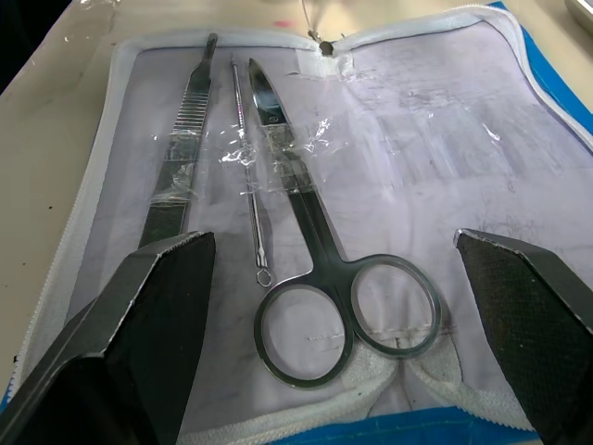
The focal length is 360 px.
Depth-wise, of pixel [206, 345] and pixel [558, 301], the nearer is pixel [558, 301].
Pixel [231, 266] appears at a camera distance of 11 cm.
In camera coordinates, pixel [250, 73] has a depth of 16 cm.
